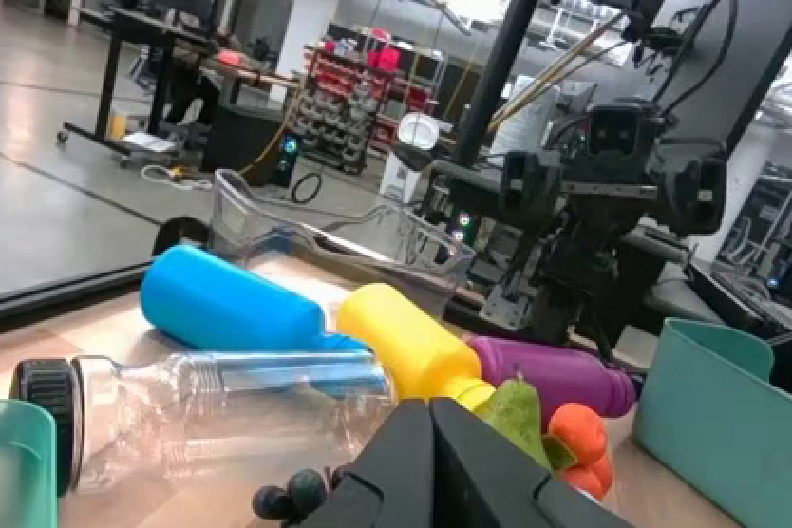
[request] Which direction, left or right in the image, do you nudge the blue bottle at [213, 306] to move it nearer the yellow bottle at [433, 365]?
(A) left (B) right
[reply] B
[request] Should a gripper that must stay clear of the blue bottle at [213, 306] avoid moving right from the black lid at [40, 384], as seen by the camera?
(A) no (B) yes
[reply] B
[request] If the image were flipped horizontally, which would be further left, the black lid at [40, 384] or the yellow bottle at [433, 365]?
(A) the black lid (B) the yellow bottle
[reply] B
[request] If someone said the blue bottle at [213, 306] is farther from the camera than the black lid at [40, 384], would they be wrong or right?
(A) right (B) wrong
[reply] A
